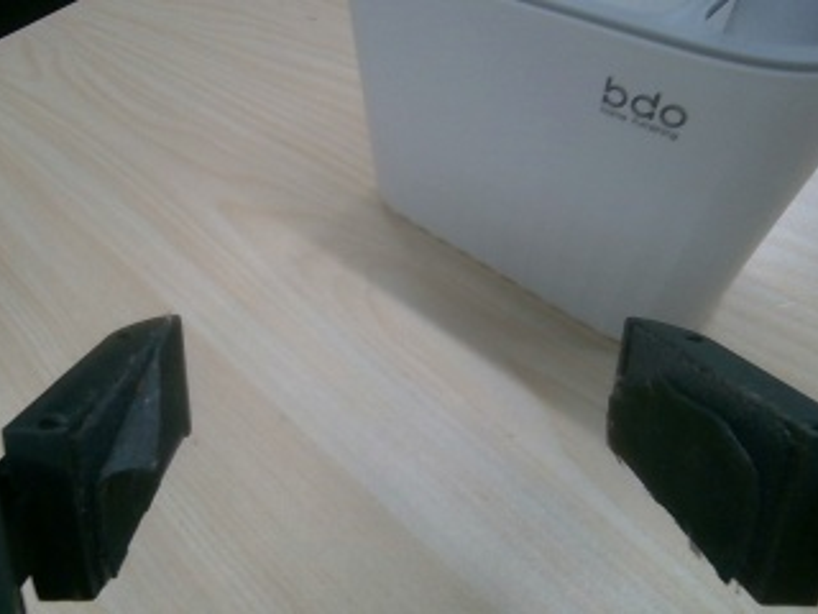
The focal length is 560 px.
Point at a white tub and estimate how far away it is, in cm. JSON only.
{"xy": [576, 167], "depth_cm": 15.6}
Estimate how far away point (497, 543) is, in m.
0.169
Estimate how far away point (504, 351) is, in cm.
20.6
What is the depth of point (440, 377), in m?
0.203
